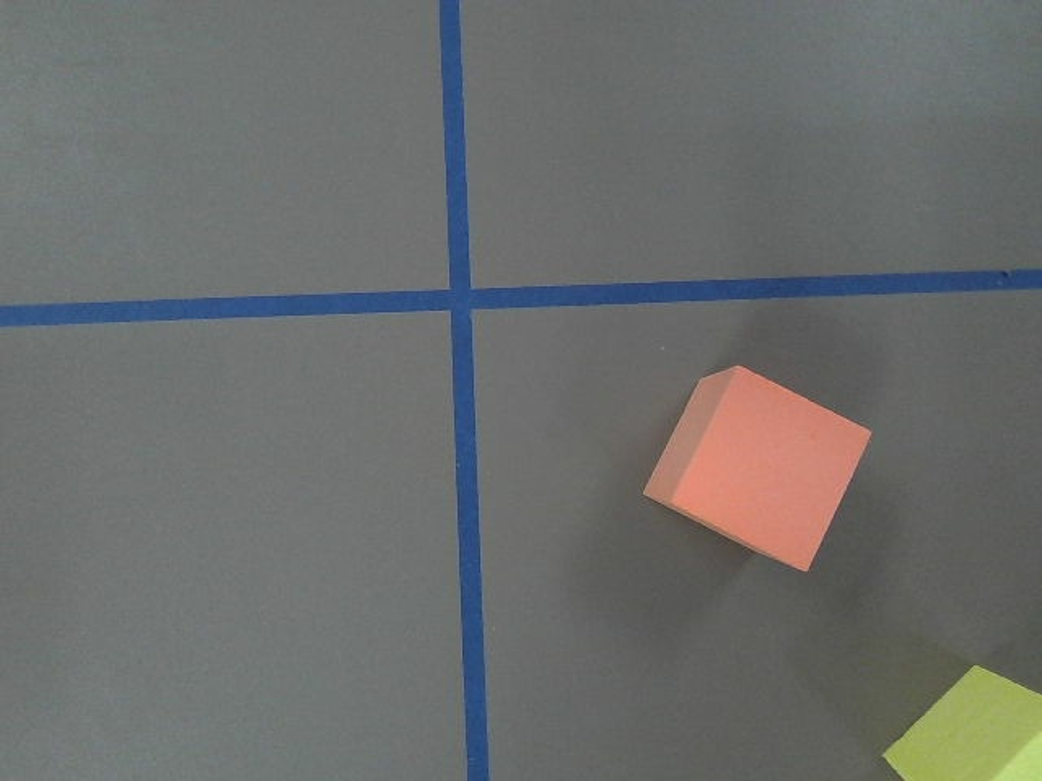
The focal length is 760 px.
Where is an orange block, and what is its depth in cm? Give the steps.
Position in the image: (757, 462)
Edges: (723, 534), (794, 393)
Apparent span = sqrt((794 - 723)^2 + (534 - 393)^2) = 158 px
Real span ≈ 6.3 cm
Distance from the camera = focal length * real span / apparent span = 760 * 6.3 / 158 = 30.3 cm
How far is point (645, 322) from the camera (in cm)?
36.4
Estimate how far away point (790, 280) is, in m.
0.366
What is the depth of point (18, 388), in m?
0.356
